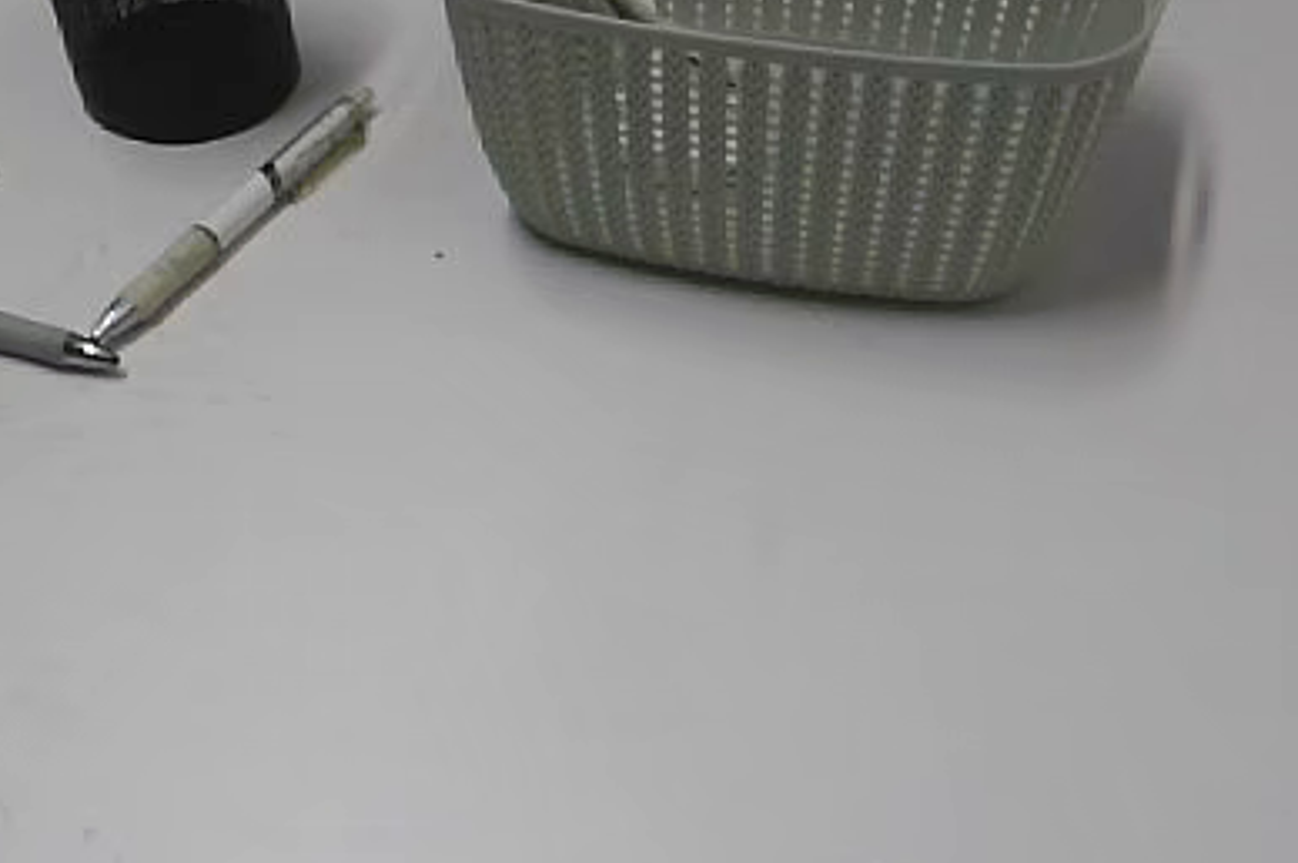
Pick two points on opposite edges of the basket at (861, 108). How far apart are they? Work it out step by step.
Physical span ≈ 18.4 cm
Edges: (473, 112), (1112, 112)
Apparent span = 1112 − 473 = 639 px
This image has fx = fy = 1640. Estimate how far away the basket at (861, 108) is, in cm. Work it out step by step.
Distance = focal length × physical span / apparent span = 1640 × 18.4 / 639 = 47.2 cm
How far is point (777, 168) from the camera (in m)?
0.467
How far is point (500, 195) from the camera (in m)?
0.547
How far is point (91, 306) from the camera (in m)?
0.518
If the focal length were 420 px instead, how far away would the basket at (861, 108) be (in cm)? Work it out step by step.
Distance = focal length × physical span / apparent span = 420 × 18.4 / 639 = 12.1 cm
